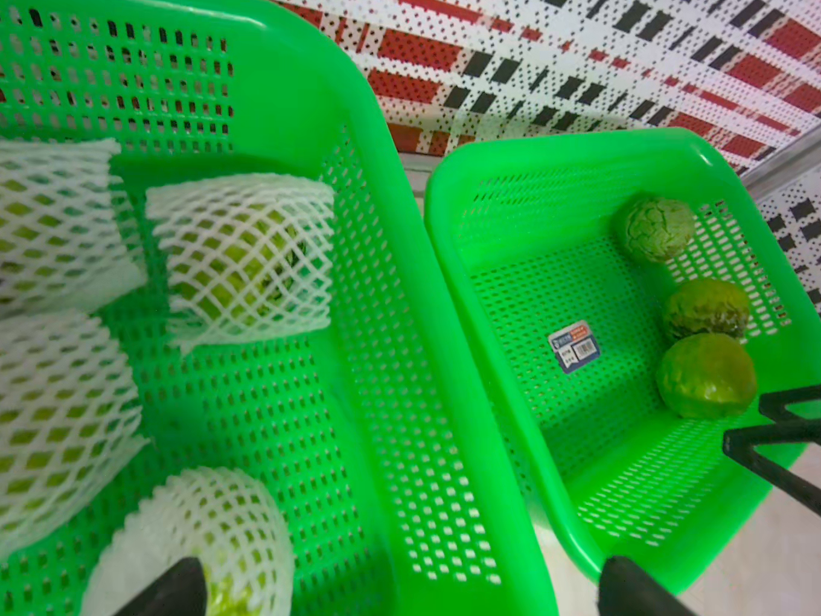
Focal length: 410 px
the green slotted basket seen at (381, 368) lateral offset - 1 centimetre to the left
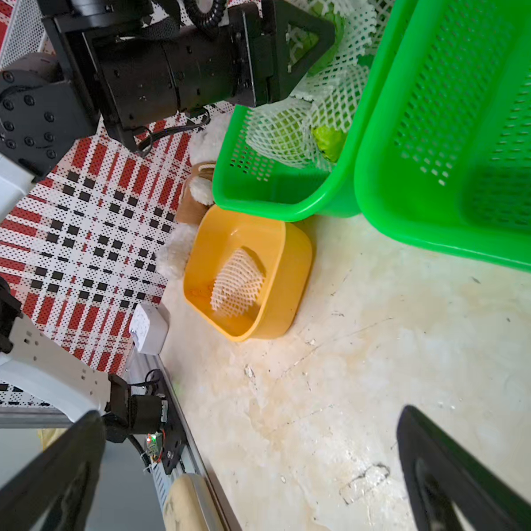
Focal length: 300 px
the yellow tub seen at (297, 275) lateral offset - 6 centimetres to the right
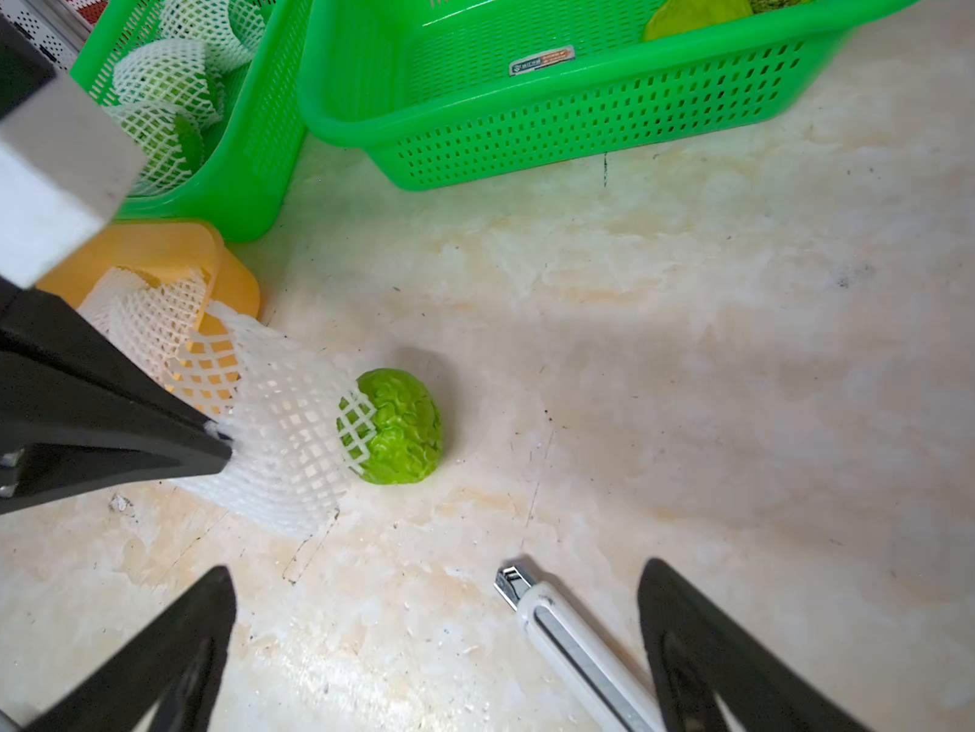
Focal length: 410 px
the knife seen at (568, 626) lateral offset - 7 centimetres to the right
